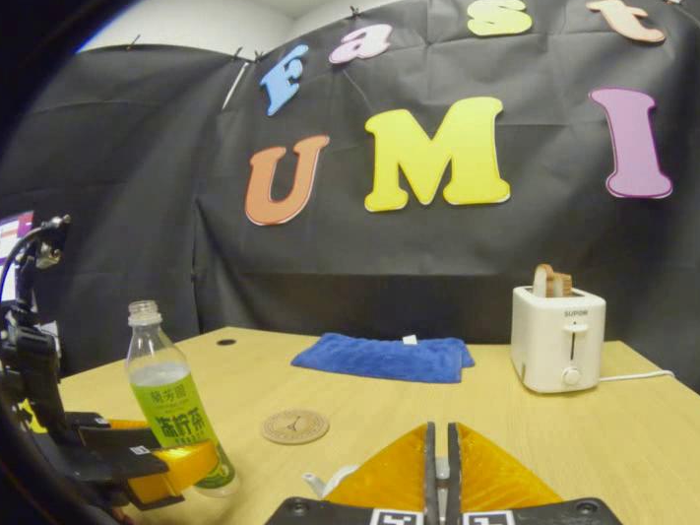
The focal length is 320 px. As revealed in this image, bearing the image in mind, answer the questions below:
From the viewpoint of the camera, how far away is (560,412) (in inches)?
11.90

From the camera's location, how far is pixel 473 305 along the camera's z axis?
650 millimetres

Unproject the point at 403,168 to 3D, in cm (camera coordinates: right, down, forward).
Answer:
(12.0, -26.6, 74.8)

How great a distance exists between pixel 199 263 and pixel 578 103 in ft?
4.30

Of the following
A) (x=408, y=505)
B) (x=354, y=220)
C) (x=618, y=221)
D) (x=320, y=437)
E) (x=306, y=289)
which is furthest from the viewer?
(x=306, y=289)

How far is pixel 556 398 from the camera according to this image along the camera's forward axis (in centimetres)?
34.2

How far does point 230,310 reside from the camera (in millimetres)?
1069

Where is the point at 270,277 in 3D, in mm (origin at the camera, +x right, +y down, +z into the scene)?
(-250, 46, 951)

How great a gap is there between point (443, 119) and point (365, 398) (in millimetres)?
716

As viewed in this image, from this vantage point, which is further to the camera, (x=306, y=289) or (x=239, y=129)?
(x=239, y=129)

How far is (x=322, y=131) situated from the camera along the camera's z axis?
0.90 metres

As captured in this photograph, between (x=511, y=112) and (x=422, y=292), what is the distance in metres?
0.54

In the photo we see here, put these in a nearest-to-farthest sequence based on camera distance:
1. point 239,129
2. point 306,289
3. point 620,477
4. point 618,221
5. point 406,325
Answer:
1. point 620,477
2. point 618,221
3. point 406,325
4. point 306,289
5. point 239,129

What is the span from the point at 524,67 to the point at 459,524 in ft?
3.04

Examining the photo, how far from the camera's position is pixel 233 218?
1050mm

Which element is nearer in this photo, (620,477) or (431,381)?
(620,477)

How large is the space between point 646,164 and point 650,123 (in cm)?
12.0

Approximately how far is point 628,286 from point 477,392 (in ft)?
1.39

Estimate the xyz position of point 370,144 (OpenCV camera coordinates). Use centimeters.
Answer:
(3.6, -36.4, 80.6)

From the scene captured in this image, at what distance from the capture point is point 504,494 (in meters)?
0.06

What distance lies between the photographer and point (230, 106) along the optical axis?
1.15m

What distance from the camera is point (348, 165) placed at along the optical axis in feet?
2.75

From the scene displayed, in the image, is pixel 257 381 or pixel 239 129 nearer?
pixel 257 381
